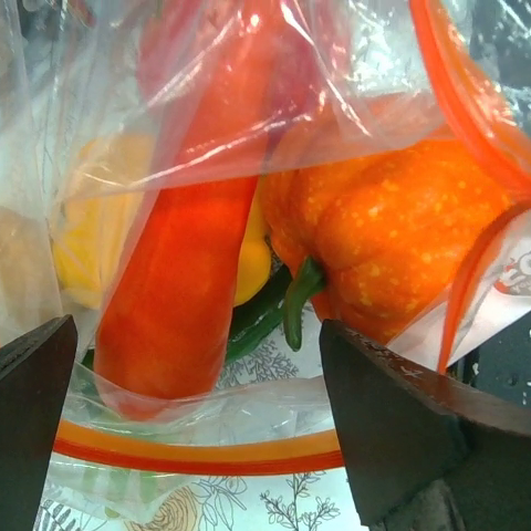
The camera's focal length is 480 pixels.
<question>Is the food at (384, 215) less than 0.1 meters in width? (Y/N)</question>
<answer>Y</answer>
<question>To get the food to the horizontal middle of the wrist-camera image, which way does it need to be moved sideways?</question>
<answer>Left</answer>
